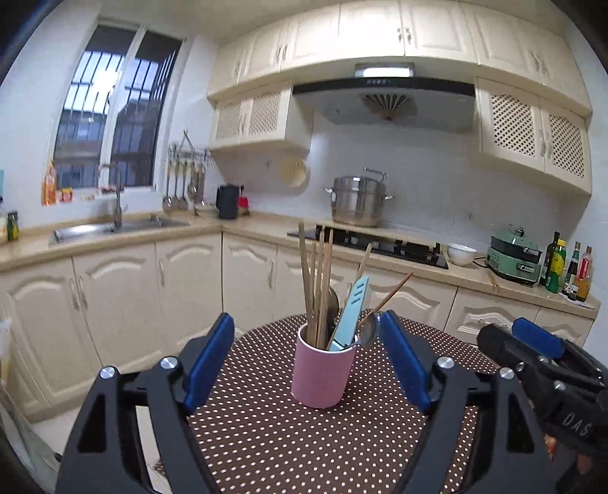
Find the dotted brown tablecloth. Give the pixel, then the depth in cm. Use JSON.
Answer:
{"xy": [304, 437], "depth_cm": 22.6}

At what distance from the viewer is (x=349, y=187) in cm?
107.3

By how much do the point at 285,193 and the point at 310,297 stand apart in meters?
1.50

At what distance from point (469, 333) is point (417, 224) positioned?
73.5 centimetres

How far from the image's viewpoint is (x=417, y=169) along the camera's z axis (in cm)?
120.4

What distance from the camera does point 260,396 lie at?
11.39 inches

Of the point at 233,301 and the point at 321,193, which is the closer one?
the point at 233,301

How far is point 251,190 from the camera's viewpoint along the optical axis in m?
1.84

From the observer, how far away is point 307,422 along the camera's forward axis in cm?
25.3

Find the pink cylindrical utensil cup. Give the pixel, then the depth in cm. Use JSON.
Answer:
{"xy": [323, 376], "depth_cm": 25.9}

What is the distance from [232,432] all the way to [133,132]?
176.3 cm

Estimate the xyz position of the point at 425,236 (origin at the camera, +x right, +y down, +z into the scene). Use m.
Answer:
(0.691, -0.105, 1.231)

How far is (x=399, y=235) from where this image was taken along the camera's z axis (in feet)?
3.35

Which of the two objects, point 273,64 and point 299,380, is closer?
point 299,380

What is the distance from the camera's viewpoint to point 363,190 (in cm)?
106.0

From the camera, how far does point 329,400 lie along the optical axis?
27.5 centimetres

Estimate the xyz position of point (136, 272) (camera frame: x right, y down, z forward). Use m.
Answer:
(-0.753, 0.081, 0.838)

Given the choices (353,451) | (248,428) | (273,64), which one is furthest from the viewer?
(273,64)

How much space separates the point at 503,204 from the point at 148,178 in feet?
7.50
